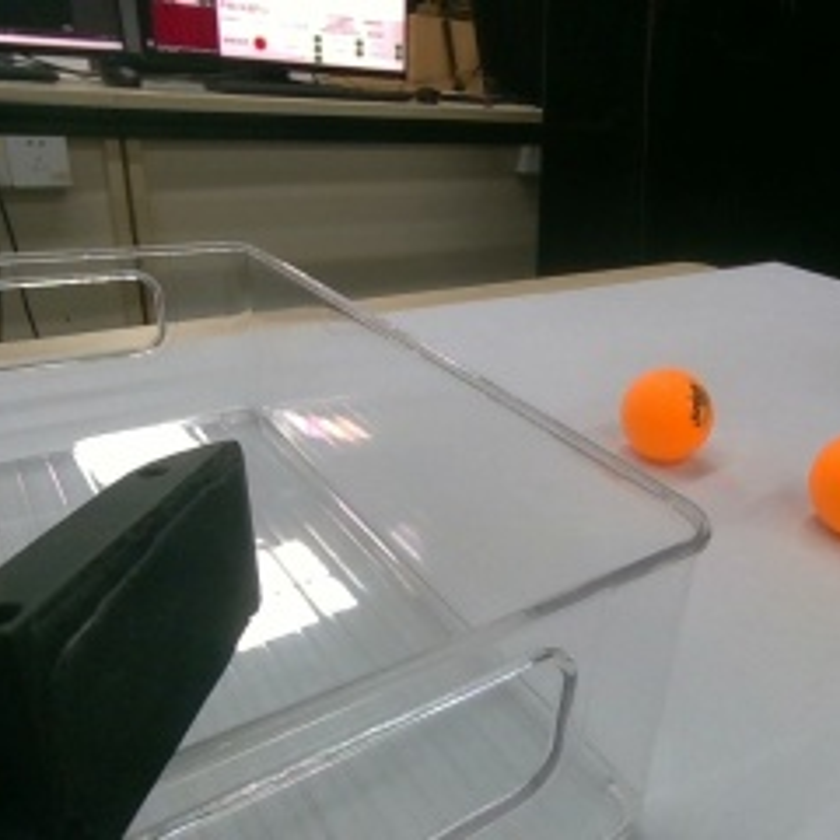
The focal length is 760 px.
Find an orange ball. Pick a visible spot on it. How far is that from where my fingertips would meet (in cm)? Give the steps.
Where the fingertips would meet: at (600, 470), depth: about 11.4 cm
Orange ball: at (666, 418), depth: about 31.5 cm
Forward = object depth - fingertip depth = 31.5 - 11.4 = 20.1 cm
Right of the fingertips: about 4.4 cm
Down from the fingertips: about -0.8 cm
Total distance = sqrt(forward^2 + right^2 + down^2) = sqrt(20.1^2 + 4.4^2 + (-0.8)^2) = 20.6 cm
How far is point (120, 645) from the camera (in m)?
0.062
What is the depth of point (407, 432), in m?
0.226
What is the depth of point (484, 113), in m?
1.429
